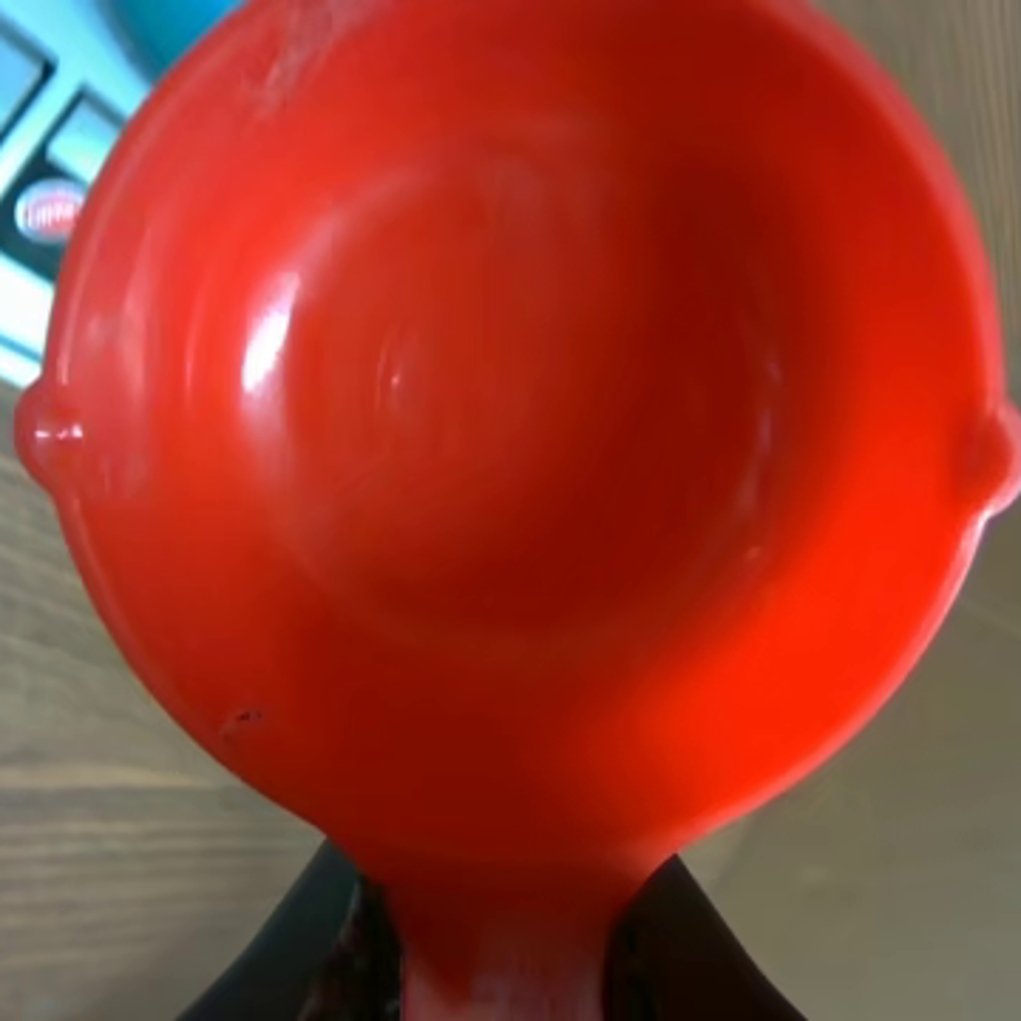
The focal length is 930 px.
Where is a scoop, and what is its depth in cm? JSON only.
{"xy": [523, 438], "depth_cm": 9.7}
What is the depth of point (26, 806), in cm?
28.0
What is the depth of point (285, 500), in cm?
9.2
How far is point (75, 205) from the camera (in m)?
0.195
